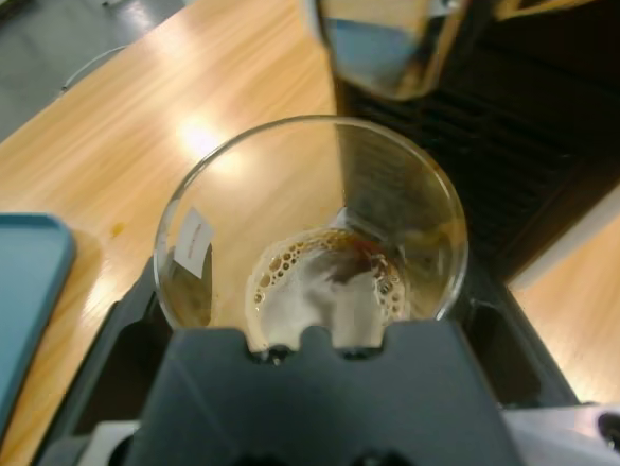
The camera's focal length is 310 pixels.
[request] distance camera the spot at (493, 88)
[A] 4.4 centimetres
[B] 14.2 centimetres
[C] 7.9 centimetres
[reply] C
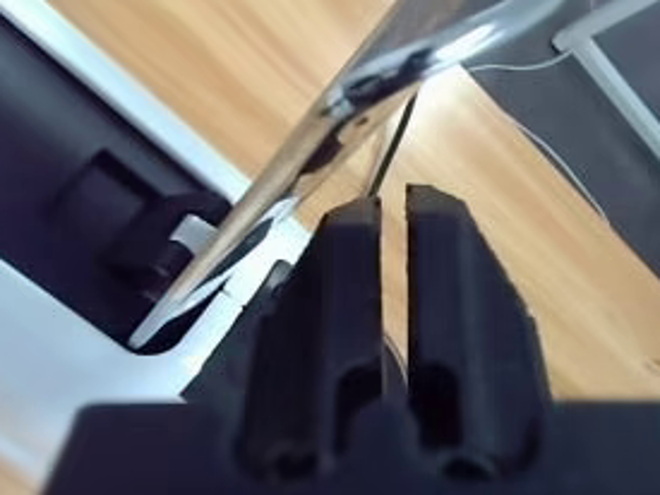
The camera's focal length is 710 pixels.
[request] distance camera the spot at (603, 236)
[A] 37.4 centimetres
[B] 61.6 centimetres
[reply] B
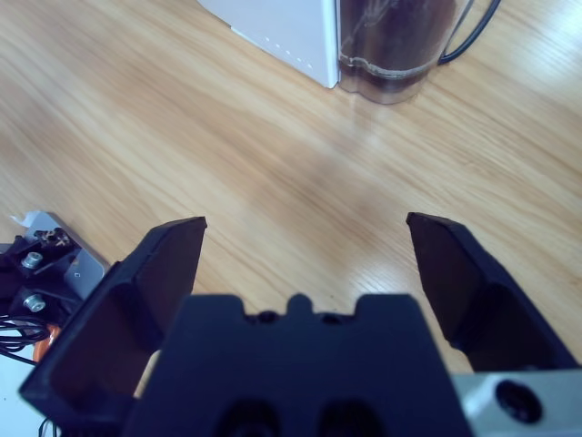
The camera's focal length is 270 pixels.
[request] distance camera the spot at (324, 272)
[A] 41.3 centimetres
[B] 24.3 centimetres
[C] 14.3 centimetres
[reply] B
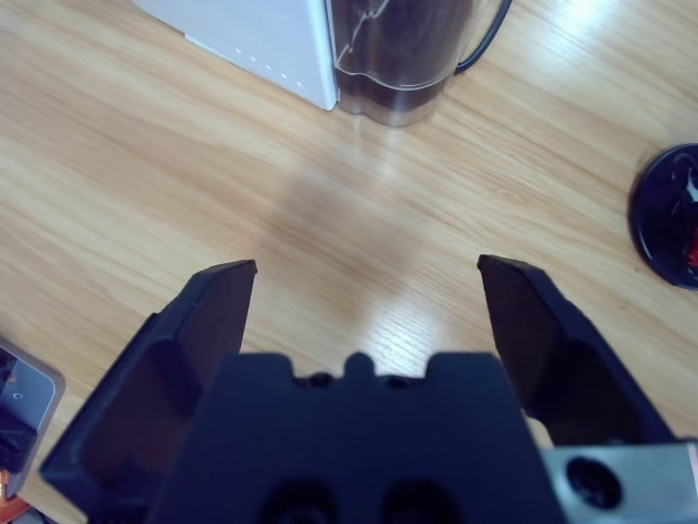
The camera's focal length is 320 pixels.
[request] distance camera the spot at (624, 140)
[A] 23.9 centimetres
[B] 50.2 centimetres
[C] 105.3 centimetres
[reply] A
